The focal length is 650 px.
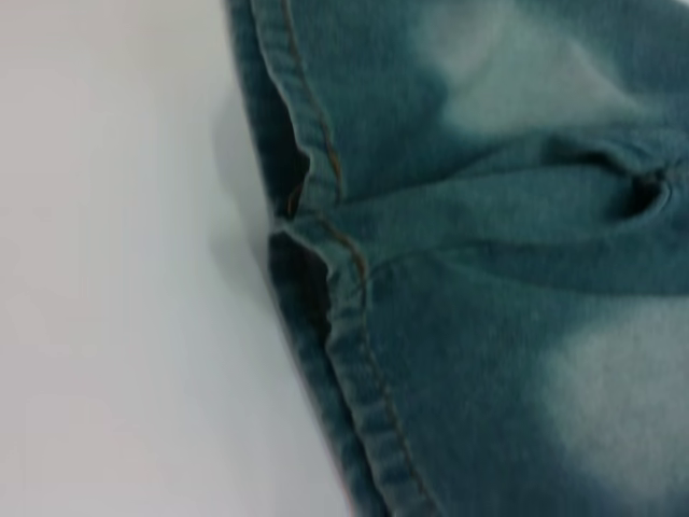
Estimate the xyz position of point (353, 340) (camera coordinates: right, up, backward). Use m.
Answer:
(0.006, -0.030, -0.247)

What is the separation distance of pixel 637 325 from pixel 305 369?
6.69 inches

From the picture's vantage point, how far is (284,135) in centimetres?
28.0

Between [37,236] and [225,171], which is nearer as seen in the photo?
[37,236]

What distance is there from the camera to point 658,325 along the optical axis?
31.8cm

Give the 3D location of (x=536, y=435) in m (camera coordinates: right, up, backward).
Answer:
(0.080, -0.070, -0.267)

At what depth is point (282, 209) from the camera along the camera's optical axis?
0.860 ft

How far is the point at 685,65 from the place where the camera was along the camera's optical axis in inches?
17.65

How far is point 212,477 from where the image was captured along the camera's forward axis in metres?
0.208

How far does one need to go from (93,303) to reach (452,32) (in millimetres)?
239

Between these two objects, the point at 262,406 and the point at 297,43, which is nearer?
the point at 262,406

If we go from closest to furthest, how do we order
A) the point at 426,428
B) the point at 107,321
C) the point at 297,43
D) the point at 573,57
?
the point at 107,321
the point at 426,428
the point at 297,43
the point at 573,57

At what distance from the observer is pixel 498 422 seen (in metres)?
0.261

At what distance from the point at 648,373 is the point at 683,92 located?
238mm

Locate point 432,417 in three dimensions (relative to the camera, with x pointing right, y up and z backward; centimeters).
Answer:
(3.6, -5.9, -24.9)

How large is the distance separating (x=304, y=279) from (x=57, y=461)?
4.10 inches

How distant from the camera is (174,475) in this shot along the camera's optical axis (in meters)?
0.203

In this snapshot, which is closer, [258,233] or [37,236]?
[37,236]

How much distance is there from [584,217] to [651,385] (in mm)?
84

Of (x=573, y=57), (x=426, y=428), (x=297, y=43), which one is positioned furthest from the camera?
(x=573, y=57)

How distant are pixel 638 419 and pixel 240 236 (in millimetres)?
194

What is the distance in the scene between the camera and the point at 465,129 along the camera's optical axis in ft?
1.089

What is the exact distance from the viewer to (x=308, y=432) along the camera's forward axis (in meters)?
0.227
